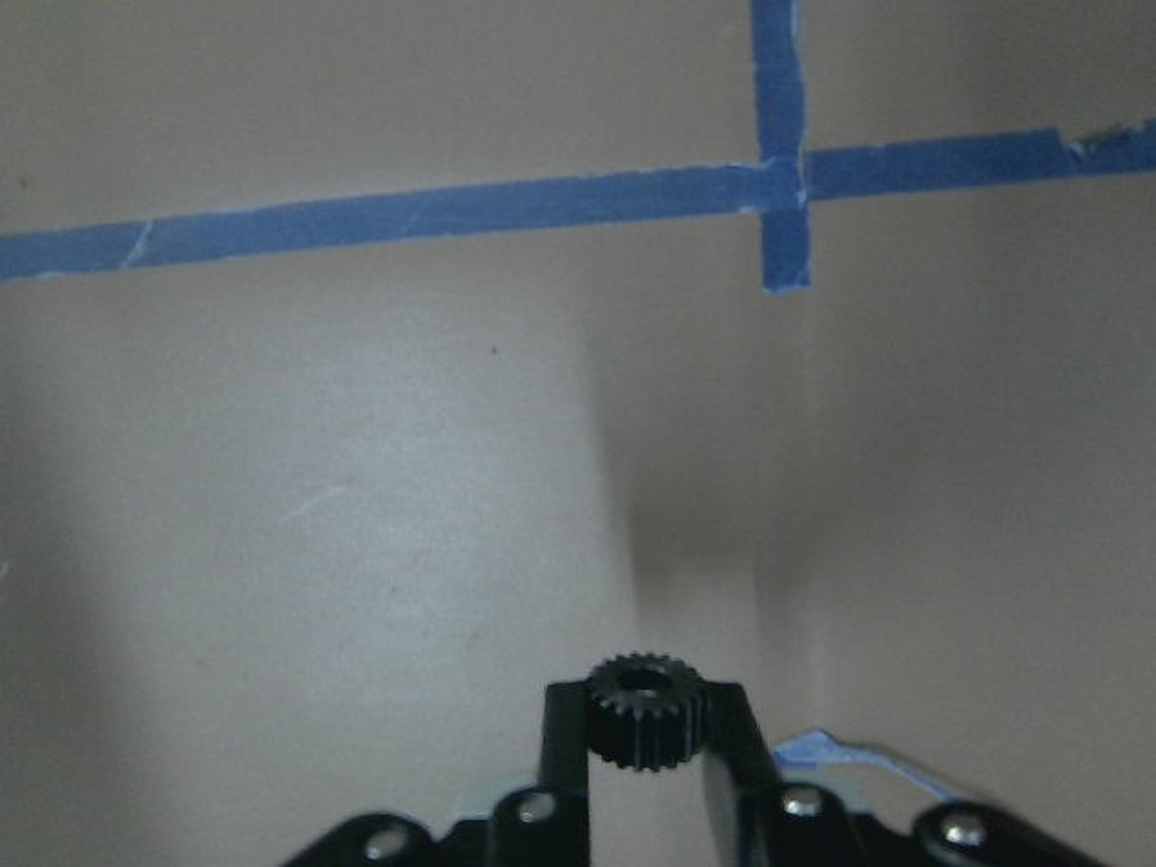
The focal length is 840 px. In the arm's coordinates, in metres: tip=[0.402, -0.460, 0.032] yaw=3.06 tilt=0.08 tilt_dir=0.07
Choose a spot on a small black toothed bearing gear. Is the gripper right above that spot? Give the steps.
Small black toothed bearing gear: at (643, 696)
Going straight down, the gripper lands at: (643, 735)
Error right in the picture ~ 0.000 m
Error up in the picture ~ 0.012 m
Picture right, in the arm's axes = (cos(yaw), sin(yaw)) = (cos(3.06), sin(3.06)) = (-0.997, 0.082)
Picture up, in the arm's axes = (-sin(yaw), cos(yaw)) = (-0.082, -0.997)
Move = error right * picture right + error up * picture up = 0.000 * (-0.997, 0.082) + 0.012 * (-0.082, -0.997) = (-0.001, -0.012) m
Goal = tip + move = (0.402, -0.460) + (-0.001, -0.012) = (0.401, -0.472) m
Distance to move = sqrt((-0.001)**2 + (-0.012)**2) = 0.012 m
Lined up (within 0.02 m)? 0.012 < 0.02, so yes
